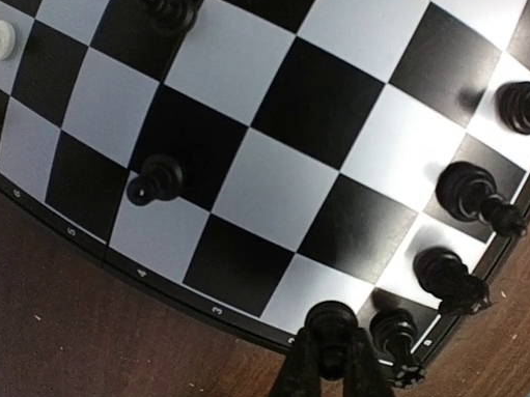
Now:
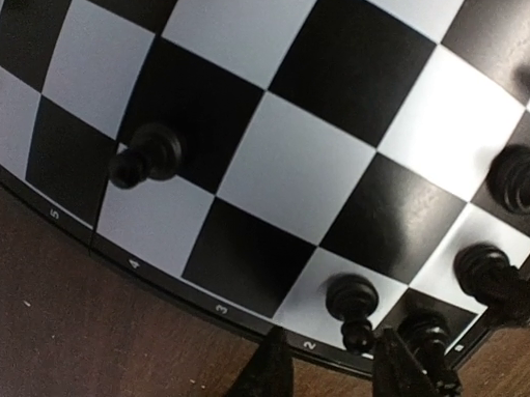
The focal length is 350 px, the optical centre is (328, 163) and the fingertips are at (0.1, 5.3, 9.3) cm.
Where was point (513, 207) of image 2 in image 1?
[458, 214]
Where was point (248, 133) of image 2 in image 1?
[236, 161]
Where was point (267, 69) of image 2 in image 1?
[249, 110]
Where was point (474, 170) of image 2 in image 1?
[425, 185]
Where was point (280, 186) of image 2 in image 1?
[263, 203]
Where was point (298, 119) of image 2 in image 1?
[275, 149]
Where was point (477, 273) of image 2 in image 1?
[432, 271]
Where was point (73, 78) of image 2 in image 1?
[88, 116]
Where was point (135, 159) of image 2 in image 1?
[148, 183]
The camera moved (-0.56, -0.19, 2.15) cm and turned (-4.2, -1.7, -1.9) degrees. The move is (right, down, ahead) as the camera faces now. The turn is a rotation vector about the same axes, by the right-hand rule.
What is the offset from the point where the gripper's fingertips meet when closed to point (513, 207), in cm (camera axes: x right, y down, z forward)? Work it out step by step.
Same point in image 1: (458, 214)
Lens distortion: too large to triangulate
Depth by eye ≈ 8.7 cm
Right of the camera ≈ 5.1 cm
Down from the camera ≈ 1.2 cm
Offset = (right, down, depth) − fingertips = (5.1, 1.2, 8.7) − (0.1, 5.3, 9.3) = (5.0, -4.1, -0.6) cm
Is that point where the fingertips would close? no
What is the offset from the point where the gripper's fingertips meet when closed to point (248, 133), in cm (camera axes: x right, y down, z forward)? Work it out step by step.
Same point in image 1: (236, 161)
Lens distortion: small
Corrected for the turn = (236, 161) rotated by (4.2, 1.7, 1.9) degrees = (247, 133)
Shift in x = 247 − 248 = -1 px, too small to triangulate
Depth by eye ≈ 8.6 cm
Right of the camera = (x − centre x) × depth ÷ focal length = (248 − 328) × 8.6 ÷ 350 = -2.0 cm
Down from the camera = (y − centre y) × depth ÷ focal length = (133 − 163) × 8.6 ÷ 350 = -0.7 cm
Offset = (right, down, depth) − fingertips = (-2.0, -0.7, 8.6) − (0.1, 5.3, 9.3) = (-2.1, -6.0, -0.7) cm
Is that point where the fingertips would close? no
